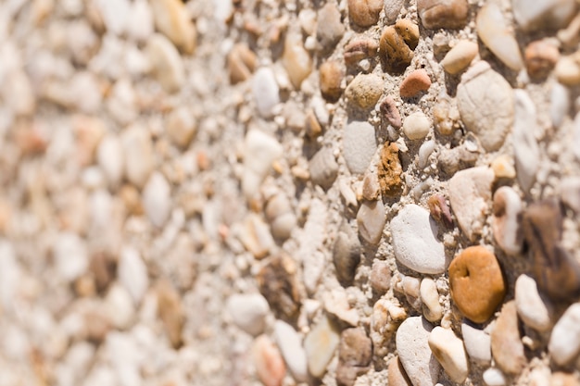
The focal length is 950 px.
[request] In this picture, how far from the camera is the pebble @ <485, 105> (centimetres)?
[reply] About 23.3 cm.
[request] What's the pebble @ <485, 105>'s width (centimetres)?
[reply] About 1.4 cm.
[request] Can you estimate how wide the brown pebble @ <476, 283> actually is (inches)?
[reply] About 0.5 in.
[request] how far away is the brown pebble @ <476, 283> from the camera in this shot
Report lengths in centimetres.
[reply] About 23.7 cm.
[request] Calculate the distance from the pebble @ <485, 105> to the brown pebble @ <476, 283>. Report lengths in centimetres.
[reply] About 4.5 cm.
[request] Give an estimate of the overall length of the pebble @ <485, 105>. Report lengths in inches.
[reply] About 0.9 in.
